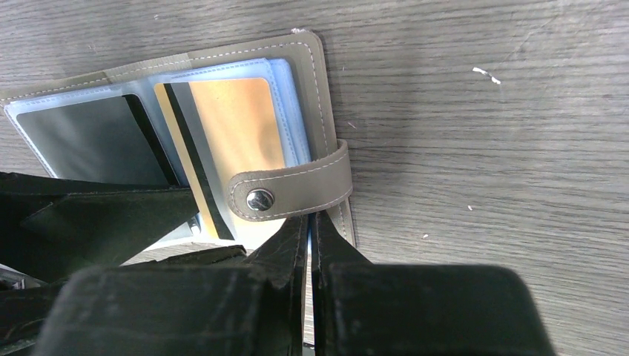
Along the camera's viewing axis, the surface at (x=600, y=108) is 3.8 inches out.
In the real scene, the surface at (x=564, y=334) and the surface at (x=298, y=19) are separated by 6.9 inches, point to point.
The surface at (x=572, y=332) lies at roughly 5.5 inches from the camera.
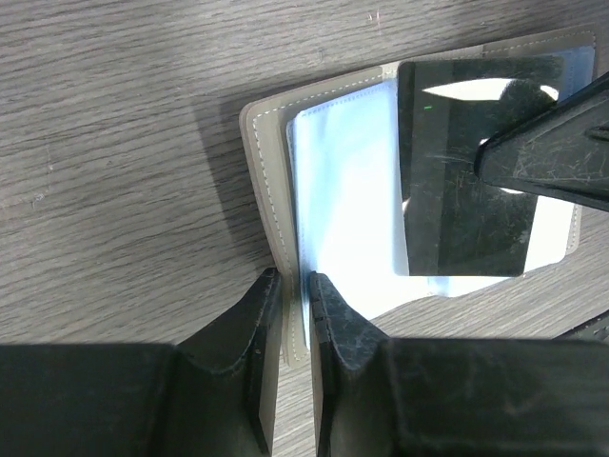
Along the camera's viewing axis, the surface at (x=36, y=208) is 4.8 inches out.
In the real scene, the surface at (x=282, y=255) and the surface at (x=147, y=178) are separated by 2.1 inches, point to point.
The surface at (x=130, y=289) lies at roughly 5.5 inches from the camera.
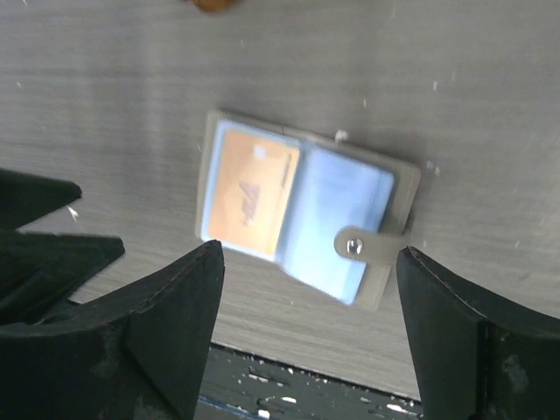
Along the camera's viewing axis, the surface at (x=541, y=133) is 8.1 inches out.
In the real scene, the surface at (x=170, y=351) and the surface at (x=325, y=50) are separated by 8.5 inches, point to point.
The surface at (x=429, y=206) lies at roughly 9.6 inches from the camera.
